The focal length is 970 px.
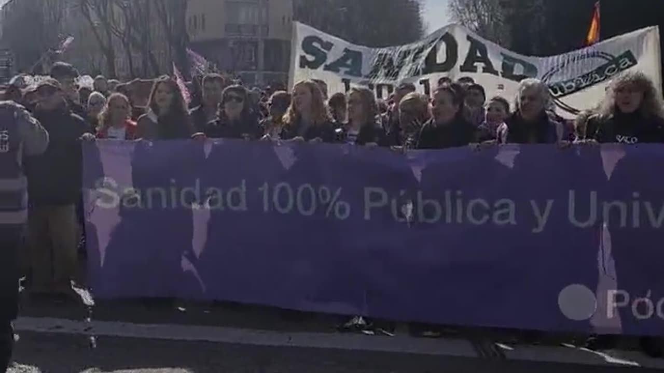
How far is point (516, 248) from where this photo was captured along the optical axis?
6.36m

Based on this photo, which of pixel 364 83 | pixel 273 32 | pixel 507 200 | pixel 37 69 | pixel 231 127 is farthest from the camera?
pixel 273 32

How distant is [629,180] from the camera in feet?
20.1

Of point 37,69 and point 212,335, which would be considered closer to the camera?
point 212,335

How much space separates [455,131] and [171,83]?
2.48m

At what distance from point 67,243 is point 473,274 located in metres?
3.15

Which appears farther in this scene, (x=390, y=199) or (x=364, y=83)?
(x=364, y=83)

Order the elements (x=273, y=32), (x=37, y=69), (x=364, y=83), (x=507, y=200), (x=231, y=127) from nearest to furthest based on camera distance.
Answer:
(x=507, y=200)
(x=231, y=127)
(x=364, y=83)
(x=37, y=69)
(x=273, y=32)

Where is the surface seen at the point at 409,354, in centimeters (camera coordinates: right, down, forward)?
(49, 108, 623)

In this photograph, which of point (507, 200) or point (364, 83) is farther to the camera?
point (364, 83)

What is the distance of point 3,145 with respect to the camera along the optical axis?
210 inches

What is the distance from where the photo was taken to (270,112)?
9711mm

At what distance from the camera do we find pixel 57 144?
738 centimetres

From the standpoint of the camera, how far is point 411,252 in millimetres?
6602

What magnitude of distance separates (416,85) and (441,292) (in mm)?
5090

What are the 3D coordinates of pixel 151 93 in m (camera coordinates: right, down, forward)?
(-1.56, -0.80, 8.38)

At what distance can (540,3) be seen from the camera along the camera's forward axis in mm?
40781

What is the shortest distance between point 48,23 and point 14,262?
4818 cm

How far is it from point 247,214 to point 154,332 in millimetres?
1052

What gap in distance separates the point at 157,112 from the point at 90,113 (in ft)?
7.33

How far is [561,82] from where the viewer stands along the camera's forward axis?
11594mm

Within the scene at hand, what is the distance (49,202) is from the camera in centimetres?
739

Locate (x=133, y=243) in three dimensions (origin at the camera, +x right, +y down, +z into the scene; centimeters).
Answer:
(-149, 43, 728)
